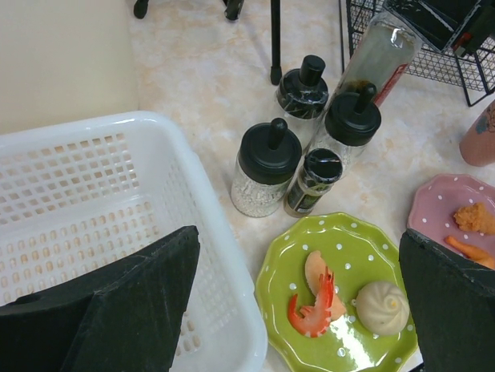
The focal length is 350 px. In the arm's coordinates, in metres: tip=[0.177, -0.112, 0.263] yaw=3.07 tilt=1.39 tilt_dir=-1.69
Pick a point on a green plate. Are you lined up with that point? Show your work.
Green plate: at (352, 356)
Where the gripper would land if lowered straight down: (253, 305)
Error right in the picture: about 0.120 m
Error up in the picture: about -0.028 m
Picture right, in the arm's axes = (cos(yaw), sin(yaw)) = (cos(3.07), sin(3.07)) = (-0.997, 0.072)
Picture up, in the arm's axes = (-sin(yaw), cos(yaw)) = (-0.072, -0.997)
Move = error right * picture right + error up * picture up = 0.120 * (-0.997, 0.072) + (-0.028) * (-0.072, -0.997) = (-0.118, 0.037) m
New position = tip + move = (0.177, -0.112) + (-0.118, 0.037) = (0.059, -0.075) m
Length of the move = sqrt((-0.118)^2 + 0.037^2) = 0.124 m
Lined up (within 0.02 m)? 0.124 >= 0.02, so no
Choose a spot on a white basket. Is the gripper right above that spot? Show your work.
White basket: at (71, 192)
Where the gripper would land if lowered straight down: (253, 305)
Error right in the picture: about -0.185 m
Error up in the picture: about 0.115 m
Picture right, in the arm's axes = (cos(yaw), sin(yaw)) = (cos(3.07), sin(3.07)) = (-0.997, 0.072)
Picture up, in the arm's axes = (-sin(yaw), cos(yaw)) = (-0.072, -0.997)
Move = error right * picture right + error up * picture up = -0.185 * (-0.997, 0.072) + 0.115 * (-0.072, -0.997) = (0.176, -0.128) m
New position = tip + move = (0.177, -0.112) + (0.176, -0.128) = (0.353, -0.240) m
Length of the move = sqrt(0.176^2 + (-0.128)^2) = 0.218 m
Lined up (within 0.02 m)? 0.218 >= 0.02, so no
